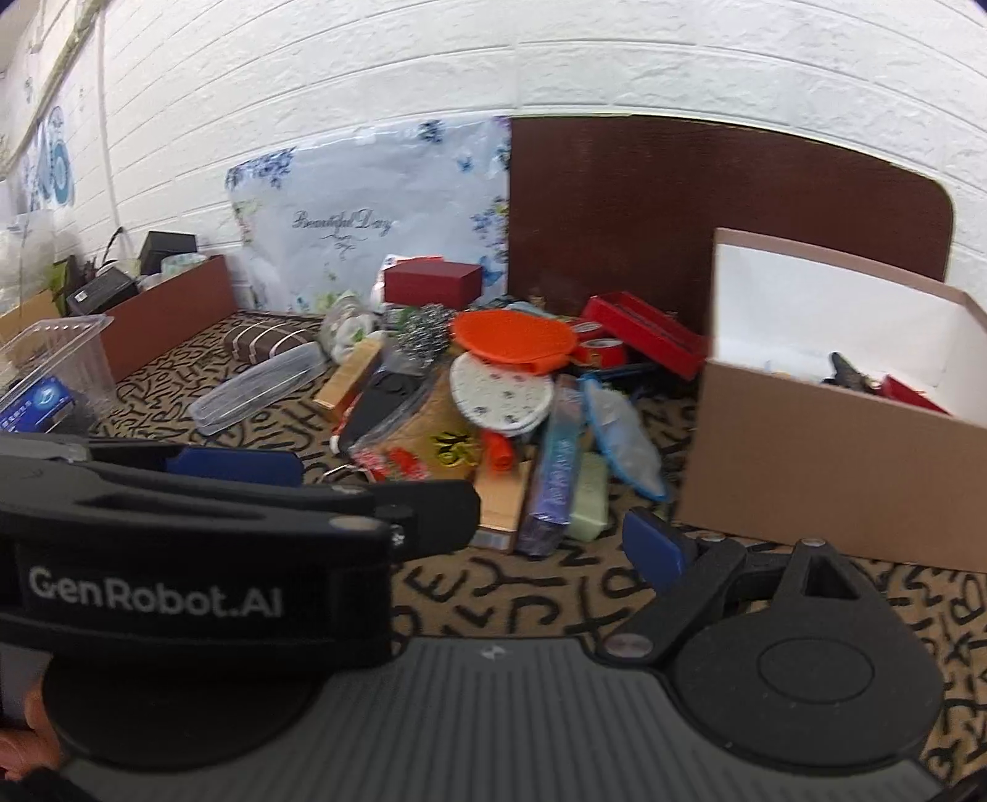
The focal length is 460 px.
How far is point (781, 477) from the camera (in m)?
0.212
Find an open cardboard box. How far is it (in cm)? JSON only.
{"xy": [827, 469], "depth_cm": 19.4}
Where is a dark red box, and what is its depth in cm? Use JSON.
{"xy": [432, 281], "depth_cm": 40.2}
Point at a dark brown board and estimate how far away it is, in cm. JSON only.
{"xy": [710, 204], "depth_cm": 38.2}
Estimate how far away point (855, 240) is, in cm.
32.8
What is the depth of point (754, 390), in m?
0.191
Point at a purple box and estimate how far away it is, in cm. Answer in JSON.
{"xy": [556, 469], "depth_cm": 27.5}
